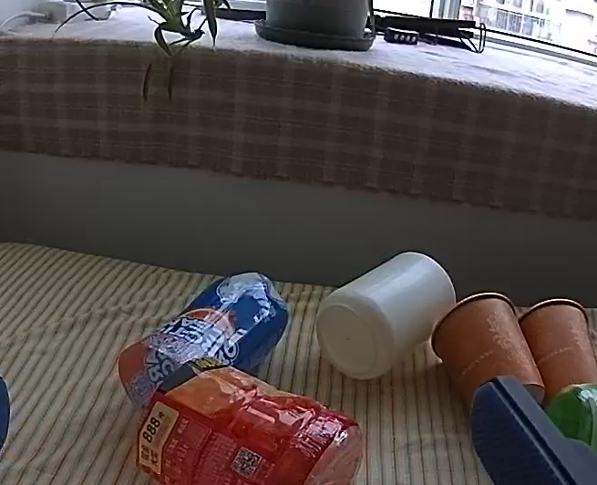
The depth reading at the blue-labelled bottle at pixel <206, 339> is 13.3 in.
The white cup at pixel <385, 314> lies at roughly 14.9 in from the camera.
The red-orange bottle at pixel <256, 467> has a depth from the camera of 9.2 in.
